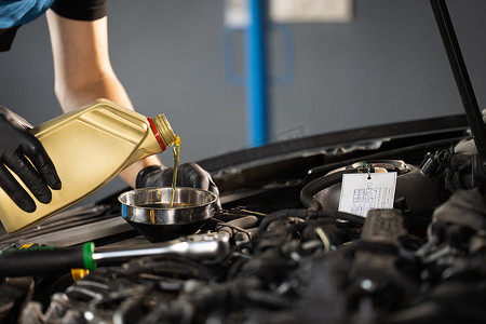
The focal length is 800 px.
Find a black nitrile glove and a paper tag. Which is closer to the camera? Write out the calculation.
Black nitrile glove: pixel (183, 178), depth ~ 122.0 cm
Paper tag: pixel (367, 192), depth ~ 103.5 cm
Compare the depths: 103.5 < 122.0
Closer: paper tag
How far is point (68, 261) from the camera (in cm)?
90.1
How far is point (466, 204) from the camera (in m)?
0.884
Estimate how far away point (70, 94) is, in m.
1.588
